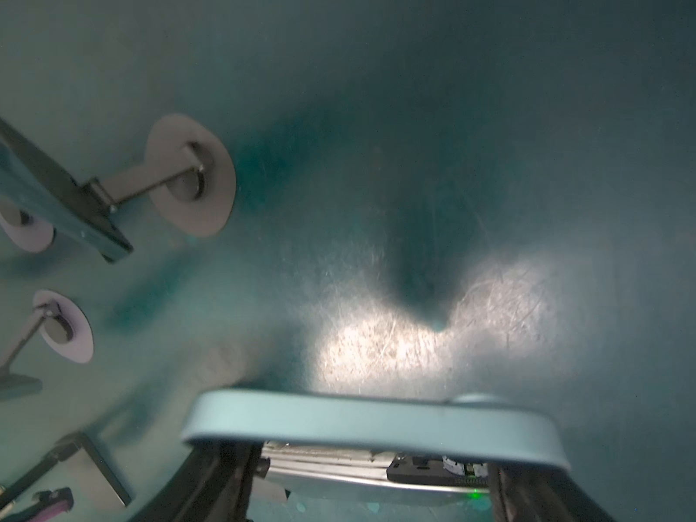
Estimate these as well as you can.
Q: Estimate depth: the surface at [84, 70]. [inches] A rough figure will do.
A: Its depth is about 10 inches.
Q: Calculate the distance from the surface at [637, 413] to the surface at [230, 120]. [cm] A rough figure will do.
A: My estimate is 34 centimetres.
